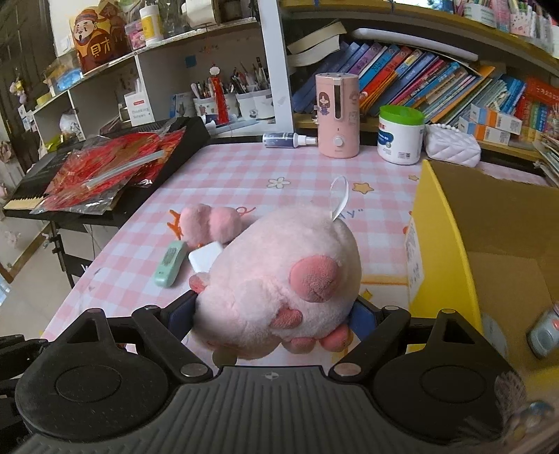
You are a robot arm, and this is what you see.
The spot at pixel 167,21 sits 532 millimeters from the camera.
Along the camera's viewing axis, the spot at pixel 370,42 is 462 millimeters out.
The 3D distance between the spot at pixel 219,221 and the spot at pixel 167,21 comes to 680 millimeters.
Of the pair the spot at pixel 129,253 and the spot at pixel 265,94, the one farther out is the spot at pixel 265,94.
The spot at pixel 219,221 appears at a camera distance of 315 millimeters.
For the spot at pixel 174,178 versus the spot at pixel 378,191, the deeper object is the spot at pixel 174,178.
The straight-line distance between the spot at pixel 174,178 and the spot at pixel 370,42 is 553 millimeters.
